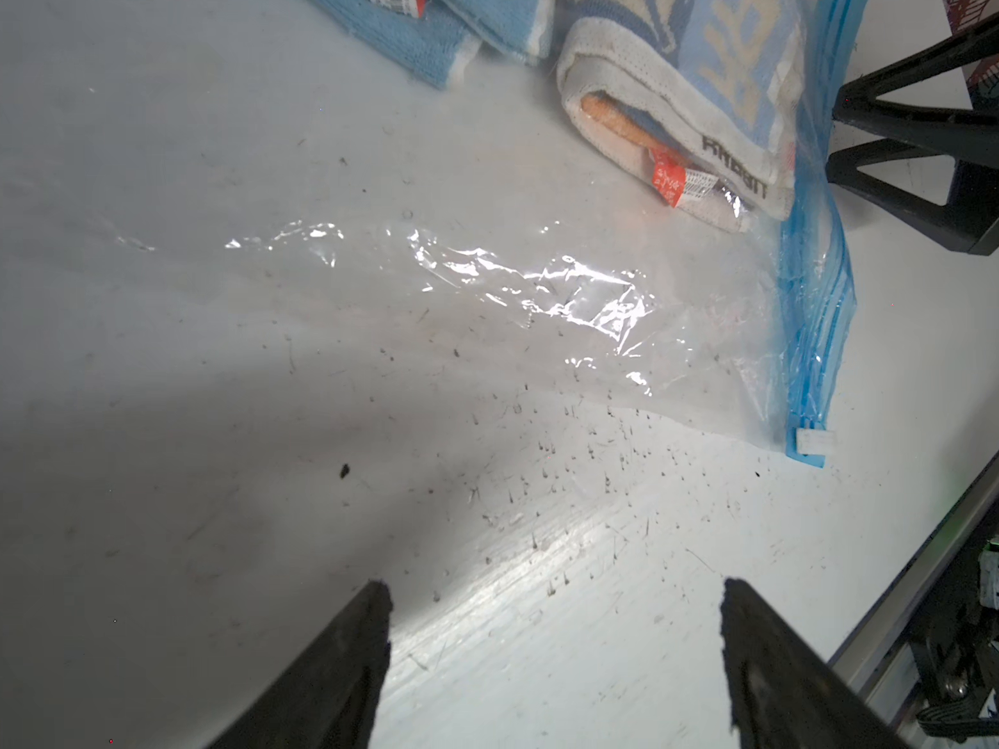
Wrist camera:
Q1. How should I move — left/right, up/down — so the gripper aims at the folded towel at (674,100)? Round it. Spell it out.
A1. Right: five centimetres and up: ten centimetres.

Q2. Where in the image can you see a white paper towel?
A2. Not visible.

